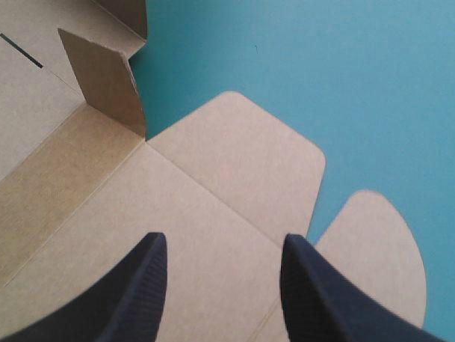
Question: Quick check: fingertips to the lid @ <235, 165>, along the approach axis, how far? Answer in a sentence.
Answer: In the pointing direction, the distance still to close between the jaws and the lid @ <235, 165> is 24.2 centimeters.

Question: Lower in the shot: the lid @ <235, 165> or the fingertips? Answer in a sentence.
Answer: In the shot, the fingertips appear lower than the lid @ <235, 165>.

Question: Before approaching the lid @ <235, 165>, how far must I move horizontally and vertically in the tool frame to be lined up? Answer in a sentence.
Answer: In the tool frame, pointing the fingers straight at the lid @ <235, 165> calls for a shift of 1.4 centimeters right and 6.1 centimeters down.

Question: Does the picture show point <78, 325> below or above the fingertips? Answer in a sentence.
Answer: In the picture, point <78, 325> is below the fingertips.

